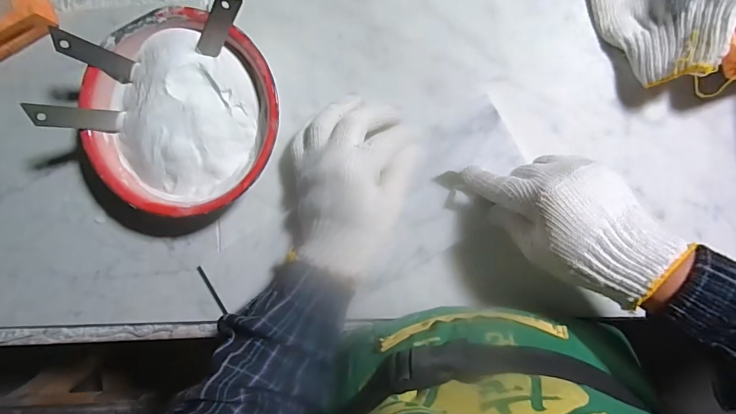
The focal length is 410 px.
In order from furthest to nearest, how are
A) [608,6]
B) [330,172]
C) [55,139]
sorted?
[55,139], [608,6], [330,172]

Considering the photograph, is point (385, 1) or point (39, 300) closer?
point (385, 1)

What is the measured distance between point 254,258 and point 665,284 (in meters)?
0.32

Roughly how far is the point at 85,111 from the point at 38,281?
7.70 inches

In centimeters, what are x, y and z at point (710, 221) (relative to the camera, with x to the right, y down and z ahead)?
(29.9, 1.2, 35.9)

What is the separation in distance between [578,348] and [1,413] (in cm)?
77.2

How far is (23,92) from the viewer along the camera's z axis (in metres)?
0.40

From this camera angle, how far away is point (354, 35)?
369mm

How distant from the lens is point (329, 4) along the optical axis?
1.199 feet

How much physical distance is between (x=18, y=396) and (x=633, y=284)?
941mm

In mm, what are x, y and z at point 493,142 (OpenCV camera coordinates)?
(108, -56, 357)

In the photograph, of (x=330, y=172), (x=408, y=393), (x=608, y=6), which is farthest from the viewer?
(x=608, y=6)

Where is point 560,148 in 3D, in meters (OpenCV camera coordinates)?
(0.169, -0.051, 0.363)

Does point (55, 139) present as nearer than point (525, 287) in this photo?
No

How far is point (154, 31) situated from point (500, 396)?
380 mm

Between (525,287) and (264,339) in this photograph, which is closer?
(264,339)

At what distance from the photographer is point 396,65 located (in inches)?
14.57

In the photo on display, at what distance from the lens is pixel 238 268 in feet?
1.26

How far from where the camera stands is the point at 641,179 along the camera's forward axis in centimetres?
36.4

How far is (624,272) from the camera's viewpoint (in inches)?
10.48

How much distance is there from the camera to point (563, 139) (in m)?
0.36

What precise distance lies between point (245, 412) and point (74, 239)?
0.27 m

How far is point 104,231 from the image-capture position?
1.317ft
